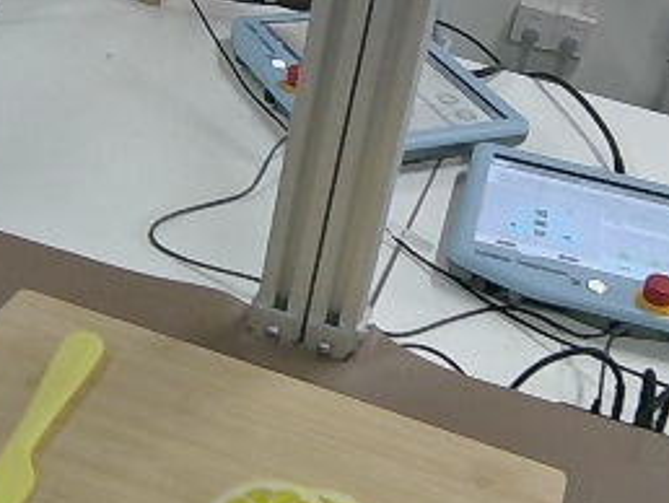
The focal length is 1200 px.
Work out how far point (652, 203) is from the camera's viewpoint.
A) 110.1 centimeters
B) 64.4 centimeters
A)
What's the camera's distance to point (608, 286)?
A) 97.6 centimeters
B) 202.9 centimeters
A)
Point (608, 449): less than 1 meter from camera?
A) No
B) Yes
B)
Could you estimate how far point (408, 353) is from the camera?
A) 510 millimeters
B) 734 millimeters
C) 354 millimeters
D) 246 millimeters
B)
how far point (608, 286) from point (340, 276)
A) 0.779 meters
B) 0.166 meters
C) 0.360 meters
C)
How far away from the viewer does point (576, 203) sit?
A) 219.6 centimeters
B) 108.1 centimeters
B)
